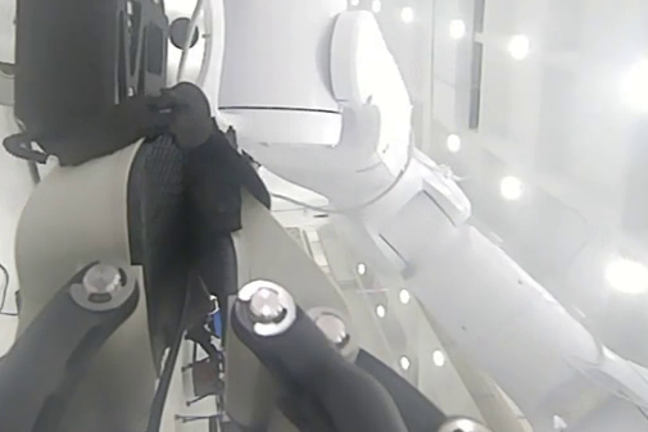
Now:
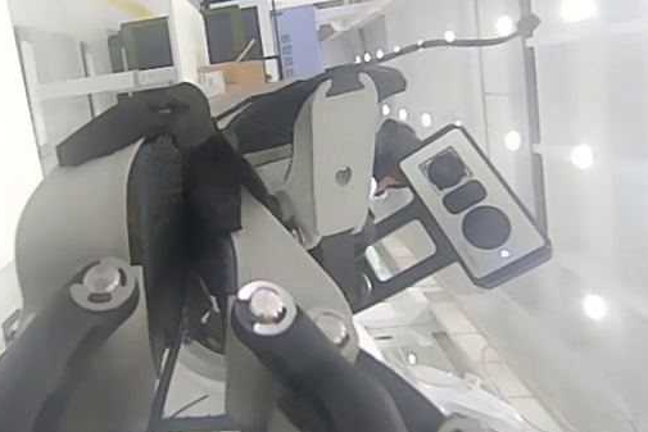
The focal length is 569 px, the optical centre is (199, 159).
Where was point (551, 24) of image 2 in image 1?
out of view
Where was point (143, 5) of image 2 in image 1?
out of view
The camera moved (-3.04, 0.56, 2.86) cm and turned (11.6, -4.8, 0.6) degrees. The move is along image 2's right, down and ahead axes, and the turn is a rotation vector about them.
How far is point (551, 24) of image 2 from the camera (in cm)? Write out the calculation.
In image 1: out of view, so can't triangulate
Depth by eye ≈ 555.3 cm
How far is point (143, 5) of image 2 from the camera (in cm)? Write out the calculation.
In image 1: out of view, so can't triangulate
Depth by eye ≈ 417.8 cm
